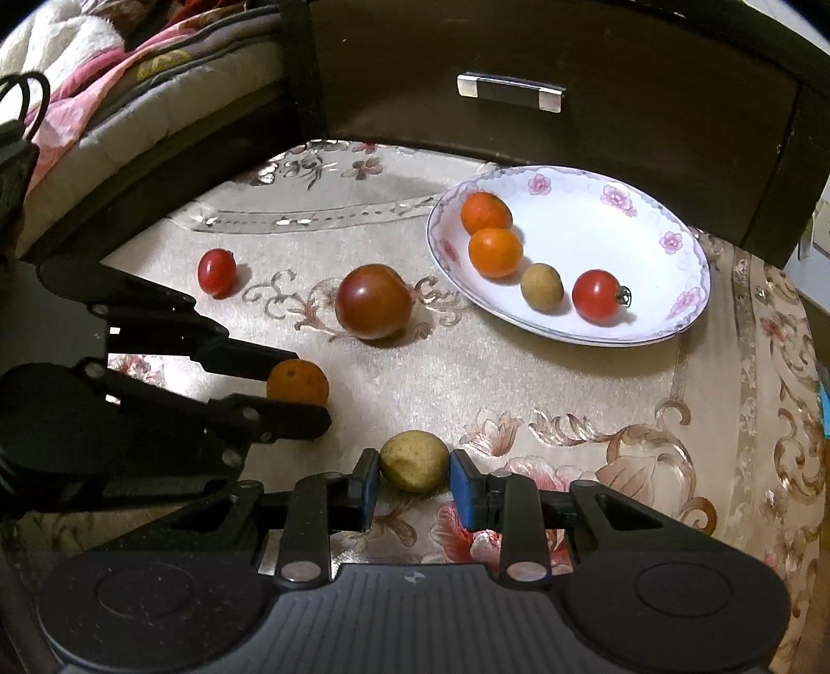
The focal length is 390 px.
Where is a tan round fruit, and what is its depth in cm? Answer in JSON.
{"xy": [414, 460], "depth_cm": 13.4}
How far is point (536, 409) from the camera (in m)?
0.182
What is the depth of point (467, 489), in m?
0.102
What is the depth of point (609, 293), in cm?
18.3
